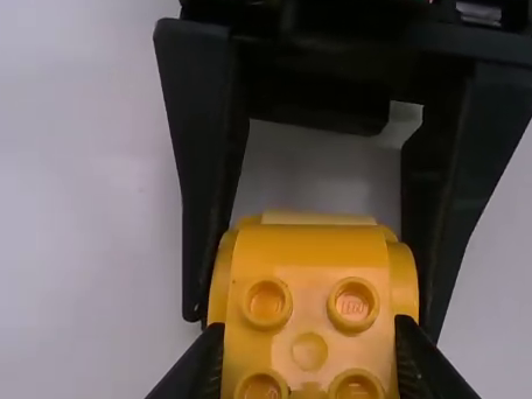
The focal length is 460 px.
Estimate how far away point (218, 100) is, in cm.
11.4
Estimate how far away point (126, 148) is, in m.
0.175
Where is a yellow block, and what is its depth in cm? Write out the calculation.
Position in the image: (309, 292)
Opposite edges: (225, 334), (393, 334)
Apparent span = 393 − 225 = 168 px
Actual span ≈ 3.1 cm
Depth = focal length × actual span / apparent span = 460 × 3.1 / 168 = 8.5 cm
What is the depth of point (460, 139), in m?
0.116
